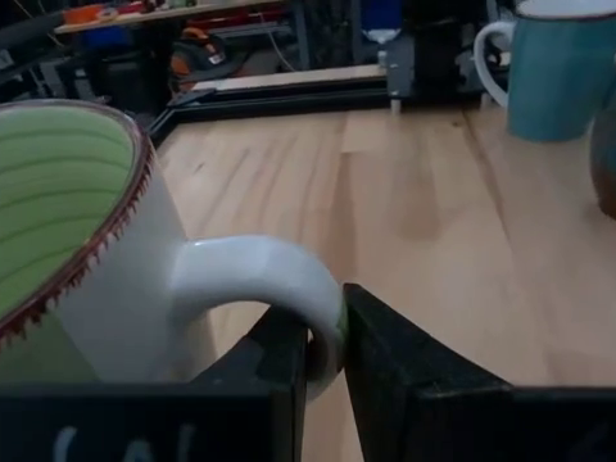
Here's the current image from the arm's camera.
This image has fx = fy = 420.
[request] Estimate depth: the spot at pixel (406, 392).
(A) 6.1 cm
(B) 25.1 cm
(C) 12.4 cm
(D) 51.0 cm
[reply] (A) 6.1 cm
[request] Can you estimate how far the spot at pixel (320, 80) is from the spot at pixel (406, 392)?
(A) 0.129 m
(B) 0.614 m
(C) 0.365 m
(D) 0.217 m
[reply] (B) 0.614 m
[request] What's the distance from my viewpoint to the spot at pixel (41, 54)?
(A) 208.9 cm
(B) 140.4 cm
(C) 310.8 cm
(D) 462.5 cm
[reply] (C) 310.8 cm
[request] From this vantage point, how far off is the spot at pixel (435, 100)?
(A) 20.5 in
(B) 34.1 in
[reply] (A) 20.5 in
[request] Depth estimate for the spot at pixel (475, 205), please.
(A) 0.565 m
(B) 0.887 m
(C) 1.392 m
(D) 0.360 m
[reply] (D) 0.360 m
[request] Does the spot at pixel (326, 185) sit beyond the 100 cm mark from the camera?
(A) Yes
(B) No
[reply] (B) No
